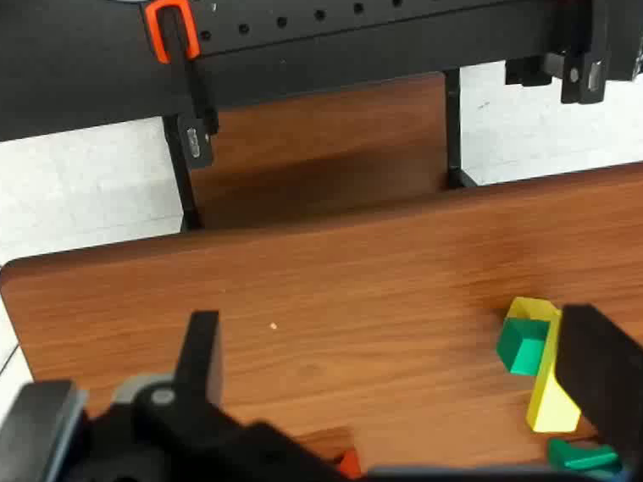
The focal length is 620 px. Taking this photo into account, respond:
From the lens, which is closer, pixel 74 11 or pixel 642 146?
pixel 74 11

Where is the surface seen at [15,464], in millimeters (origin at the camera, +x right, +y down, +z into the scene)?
(-45, 33, 88)

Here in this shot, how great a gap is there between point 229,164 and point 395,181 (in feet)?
1.054

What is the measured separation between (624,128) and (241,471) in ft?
4.700

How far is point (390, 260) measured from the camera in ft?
1.507

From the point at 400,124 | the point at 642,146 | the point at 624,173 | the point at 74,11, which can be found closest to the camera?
the point at 74,11

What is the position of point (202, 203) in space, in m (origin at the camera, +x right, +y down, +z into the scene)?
(-0.232, -0.072, 1.195)

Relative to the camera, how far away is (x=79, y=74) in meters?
0.421

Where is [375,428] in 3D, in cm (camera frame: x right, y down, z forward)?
(4.5, 15.9, 52.4)

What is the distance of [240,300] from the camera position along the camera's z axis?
0.459 meters

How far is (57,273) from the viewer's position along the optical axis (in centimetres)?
43.7

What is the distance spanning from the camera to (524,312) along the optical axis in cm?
47.4

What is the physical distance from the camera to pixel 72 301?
1.464 feet

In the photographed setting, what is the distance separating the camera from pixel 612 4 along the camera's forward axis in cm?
43.3

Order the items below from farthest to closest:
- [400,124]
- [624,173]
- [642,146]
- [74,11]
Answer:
[642,146] → [400,124] → [624,173] → [74,11]

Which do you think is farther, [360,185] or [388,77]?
[360,185]

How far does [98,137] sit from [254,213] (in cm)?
33.3

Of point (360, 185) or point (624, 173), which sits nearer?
point (624, 173)

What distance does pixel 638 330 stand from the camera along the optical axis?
0.512 metres

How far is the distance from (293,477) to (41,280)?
406 mm

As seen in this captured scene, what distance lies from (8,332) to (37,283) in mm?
1018

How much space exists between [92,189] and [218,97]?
0.875 meters

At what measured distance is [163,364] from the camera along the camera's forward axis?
1.547ft
